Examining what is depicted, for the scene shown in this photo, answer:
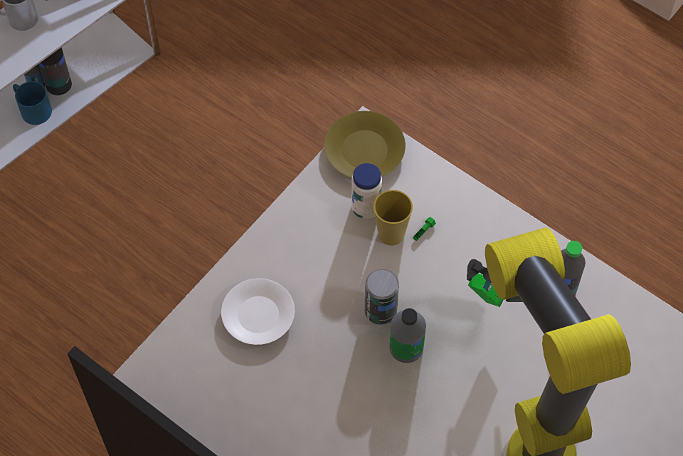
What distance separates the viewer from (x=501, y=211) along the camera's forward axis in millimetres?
3004

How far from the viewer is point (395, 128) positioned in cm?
308.1

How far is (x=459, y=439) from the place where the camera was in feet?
9.05

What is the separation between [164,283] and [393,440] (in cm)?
132.5

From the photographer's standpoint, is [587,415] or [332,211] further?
[332,211]

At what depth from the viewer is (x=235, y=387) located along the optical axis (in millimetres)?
2812

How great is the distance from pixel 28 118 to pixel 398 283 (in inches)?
68.57

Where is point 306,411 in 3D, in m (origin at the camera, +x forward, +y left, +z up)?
(2.788, 0.067, -0.357)

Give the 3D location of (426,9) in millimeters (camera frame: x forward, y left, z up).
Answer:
(4373, -260, 666)

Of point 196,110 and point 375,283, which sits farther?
point 196,110

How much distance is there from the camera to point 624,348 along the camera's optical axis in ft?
7.29

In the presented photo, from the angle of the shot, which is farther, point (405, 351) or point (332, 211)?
point (332, 211)

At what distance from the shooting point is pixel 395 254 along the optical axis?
2.96 metres

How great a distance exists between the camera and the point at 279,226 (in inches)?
117.62

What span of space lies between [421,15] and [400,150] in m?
1.40

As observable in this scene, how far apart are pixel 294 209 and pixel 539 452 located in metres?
0.78

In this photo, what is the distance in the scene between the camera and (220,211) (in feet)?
13.22
